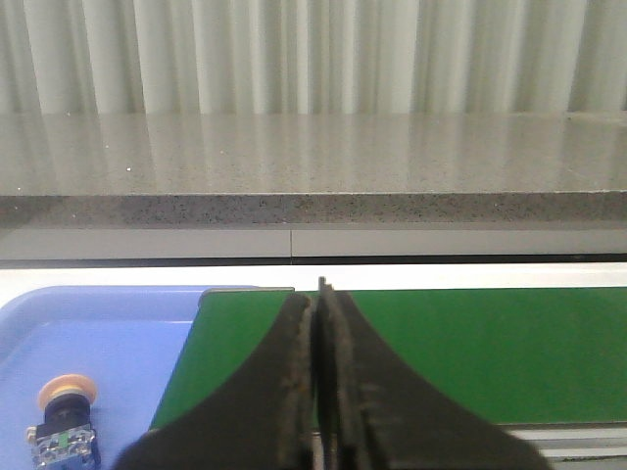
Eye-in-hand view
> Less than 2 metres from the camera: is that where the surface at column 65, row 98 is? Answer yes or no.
Yes
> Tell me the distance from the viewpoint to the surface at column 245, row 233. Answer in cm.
58.9
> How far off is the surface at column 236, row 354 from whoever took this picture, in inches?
12.9
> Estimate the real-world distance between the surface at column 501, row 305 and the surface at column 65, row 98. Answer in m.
1.033
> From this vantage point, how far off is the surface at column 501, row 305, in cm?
37.7
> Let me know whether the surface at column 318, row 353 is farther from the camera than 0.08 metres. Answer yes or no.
Yes
